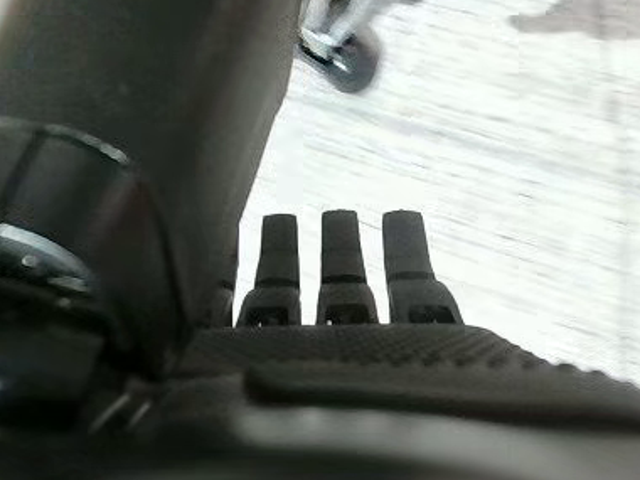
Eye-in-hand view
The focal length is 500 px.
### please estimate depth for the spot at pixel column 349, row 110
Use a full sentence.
The z-distance from the camera to the spot at pixel column 349, row 110 is 24.9 inches.

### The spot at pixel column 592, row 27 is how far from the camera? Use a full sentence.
Looking through the camera, the spot at pixel column 592, row 27 is about 23.1 inches away.

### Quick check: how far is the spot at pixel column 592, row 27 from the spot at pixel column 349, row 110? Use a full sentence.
The 3D distance between the spot at pixel column 592, row 27 and the spot at pixel column 349, row 110 comes to 10.8 inches.

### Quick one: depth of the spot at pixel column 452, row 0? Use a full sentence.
In camera coordinates, the spot at pixel column 452, row 0 has a depth of 24.0 inches.

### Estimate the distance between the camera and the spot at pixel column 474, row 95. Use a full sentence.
The camera is separated from the spot at pixel column 474, row 95 by 24.0 inches.

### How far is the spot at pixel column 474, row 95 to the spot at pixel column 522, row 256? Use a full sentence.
The 3D distance between the spot at pixel column 474, row 95 and the spot at pixel column 522, row 256 comes to 7.6 inches.

